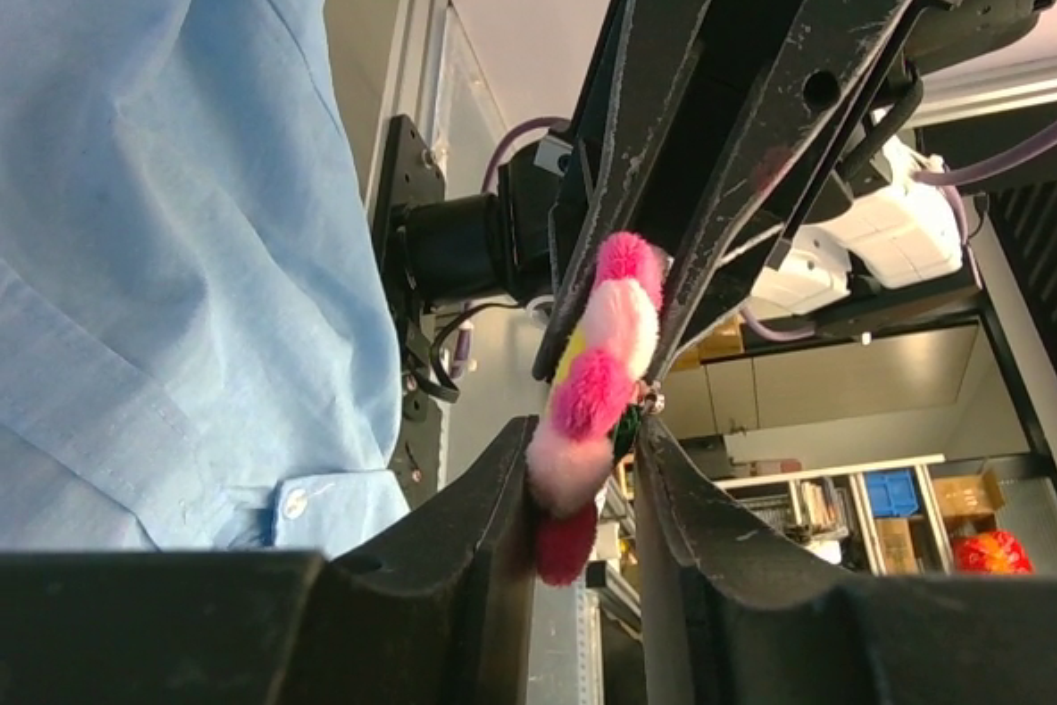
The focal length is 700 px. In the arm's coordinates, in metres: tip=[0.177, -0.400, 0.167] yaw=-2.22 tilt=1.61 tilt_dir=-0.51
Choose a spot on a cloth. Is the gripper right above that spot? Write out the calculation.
Cloth: pixel (200, 388)
Going straight down, the gripper lands at: (104, 518)
Error right in the image ≈ 0.006 m
Error up in the image ≈ 0.053 m
Image right, in the arm's axes = (cos(yaw), sin(yaw)) = (cos(-2.22), sin(-2.22)) = (-0.605, -0.797)
Image up, in the arm's axes = (-sin(yaw), cos(yaw)) = (0.797, -0.605)
Move = error right · image right + error up · image up = 0.006 · (-0.605, -0.797) + 0.053 · (0.797, -0.605) = (0.039, -0.037) m
New position = tip + move = (0.177, -0.400) + (0.039, -0.037) = (0.216, -0.437) m
Length of the move = √(0.039² + (-0.037)²) = 0.054 m
Lined up (within 0.02 m)? 0.054 ≥ 0.02, so no
